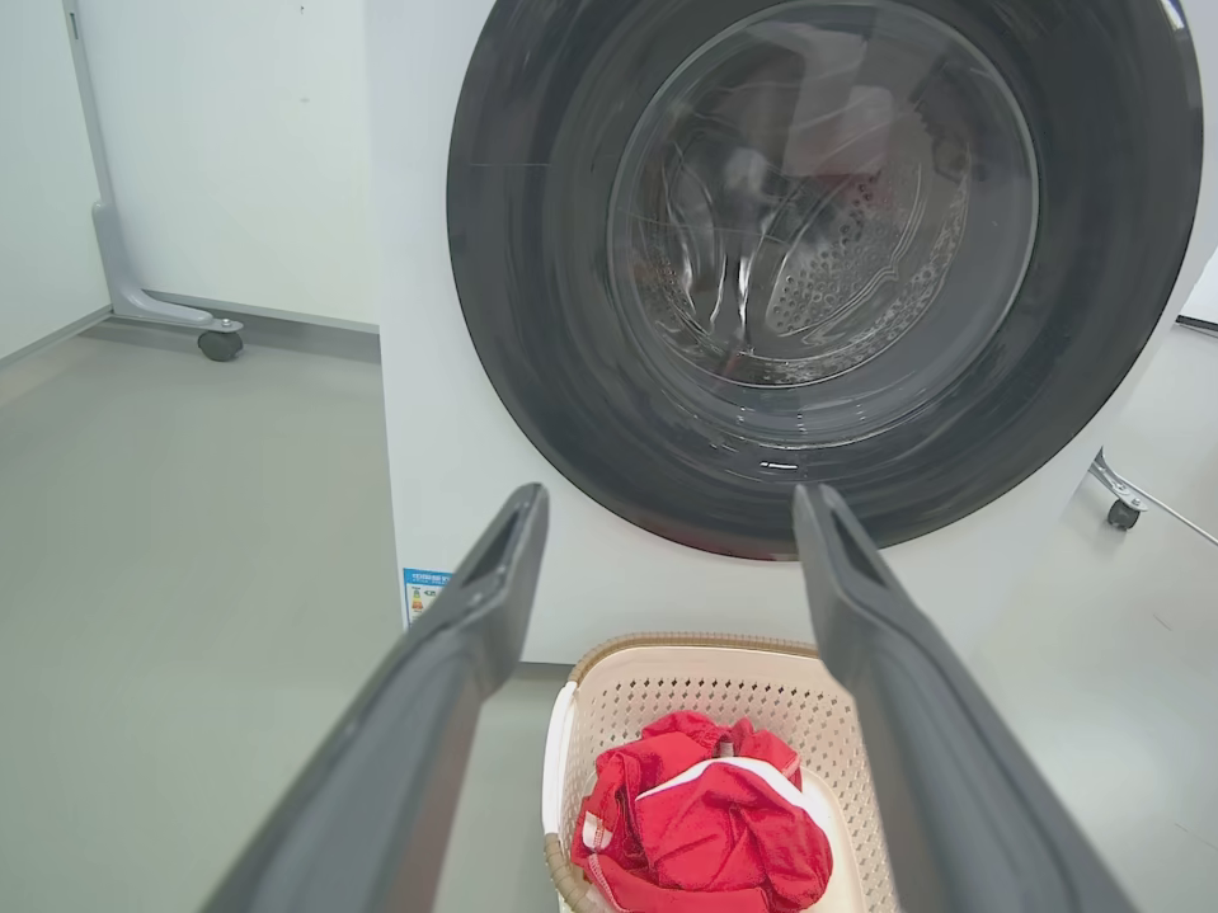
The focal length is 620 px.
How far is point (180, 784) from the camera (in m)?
0.534
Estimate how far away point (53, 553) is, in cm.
70.7
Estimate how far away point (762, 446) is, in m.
0.518
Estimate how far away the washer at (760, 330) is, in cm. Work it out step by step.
Actual size ≈ 58.0 cm
Edge pixels: (382, 330), (1157, 330)
Apparent size = 1157 - 382 = 775 px
Distance = focal length · actual size / apparent size = 620 · 58.0 / 775 = 46.4 cm
